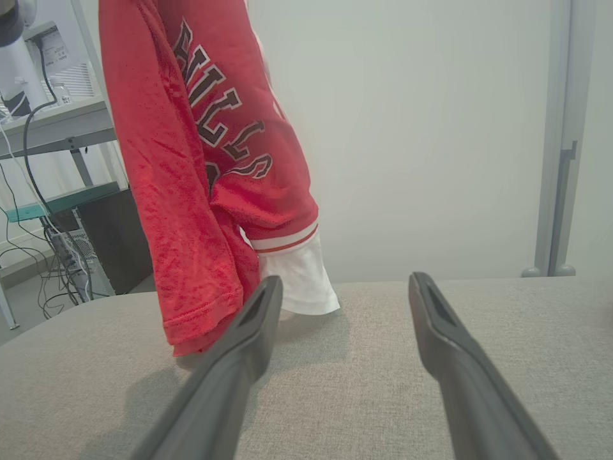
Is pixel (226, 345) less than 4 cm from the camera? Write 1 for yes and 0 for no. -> 0
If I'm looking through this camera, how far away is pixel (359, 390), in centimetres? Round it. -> The camera is 25 cm from pixel (359, 390).
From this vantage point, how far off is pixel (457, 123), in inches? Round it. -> About 24 in.
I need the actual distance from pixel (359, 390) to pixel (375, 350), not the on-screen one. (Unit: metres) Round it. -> I get 0.05 m.
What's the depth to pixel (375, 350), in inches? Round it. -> Estimated at 12 in.
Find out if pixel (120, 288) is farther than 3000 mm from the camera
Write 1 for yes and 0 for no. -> 0
